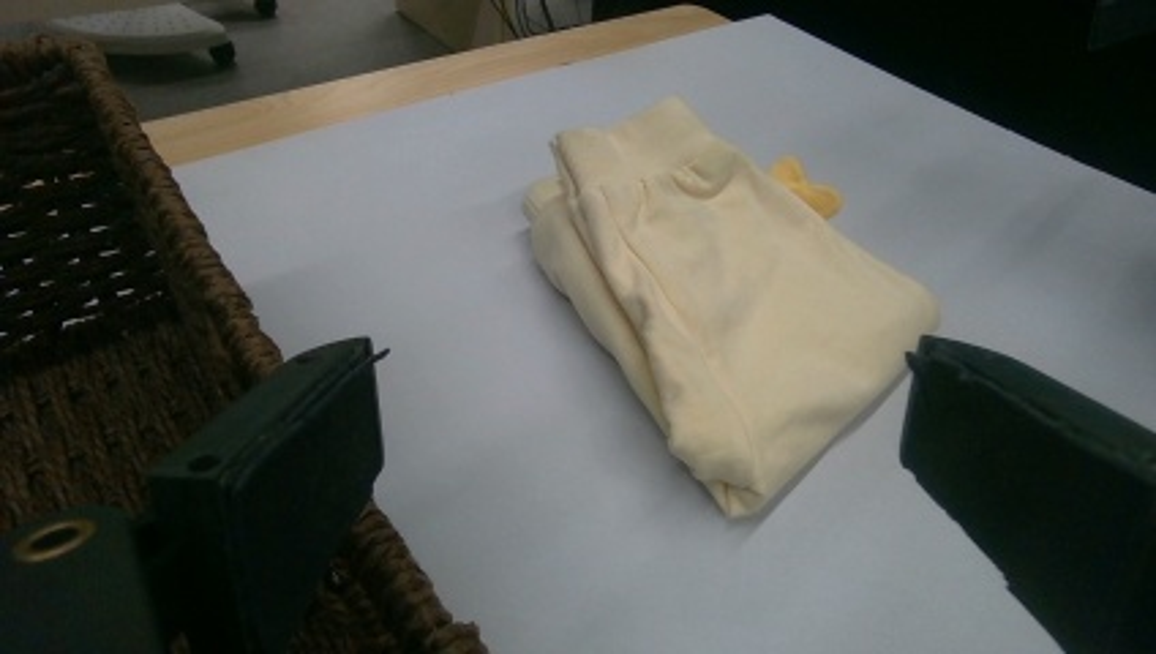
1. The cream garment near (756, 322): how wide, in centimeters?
18.5 cm
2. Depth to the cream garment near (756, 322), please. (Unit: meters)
0.276 m
